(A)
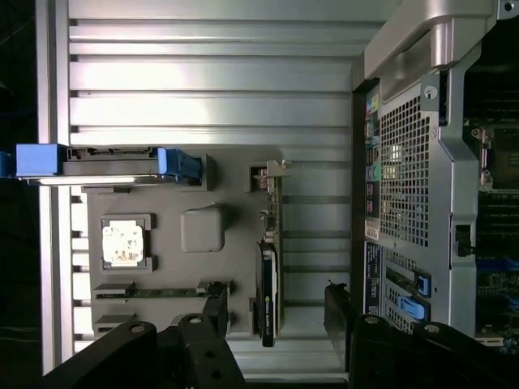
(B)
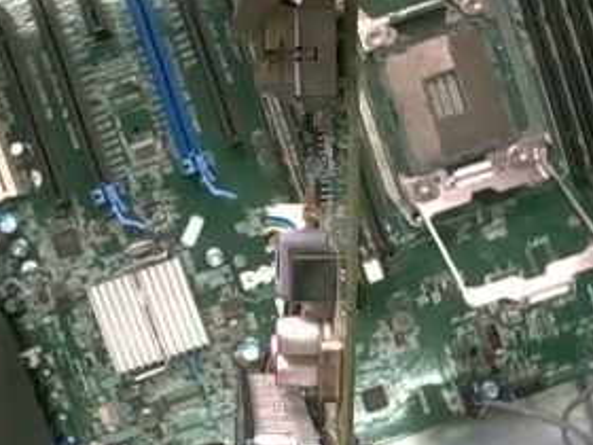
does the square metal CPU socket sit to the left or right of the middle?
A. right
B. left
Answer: A. right
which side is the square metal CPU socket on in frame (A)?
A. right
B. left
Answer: B. left
